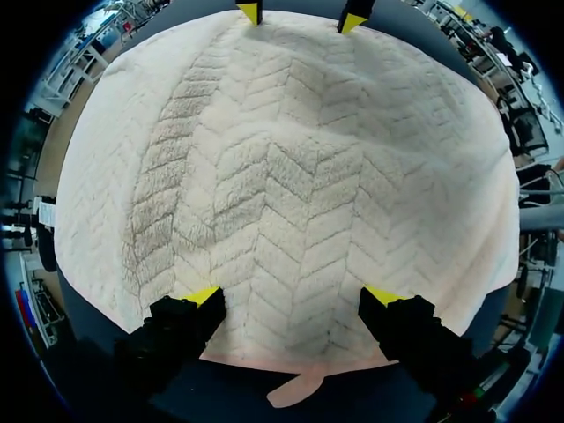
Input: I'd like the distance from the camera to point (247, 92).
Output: 4.0 in
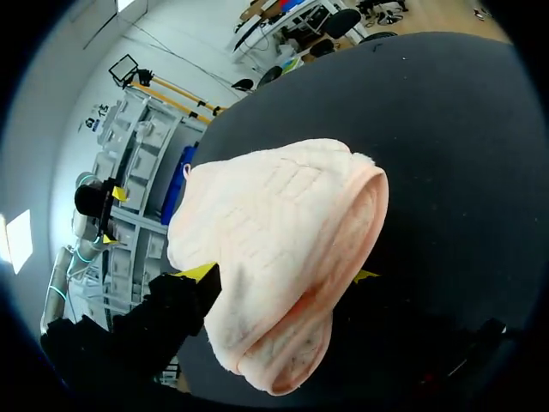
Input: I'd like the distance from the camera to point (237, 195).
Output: 6.0 in
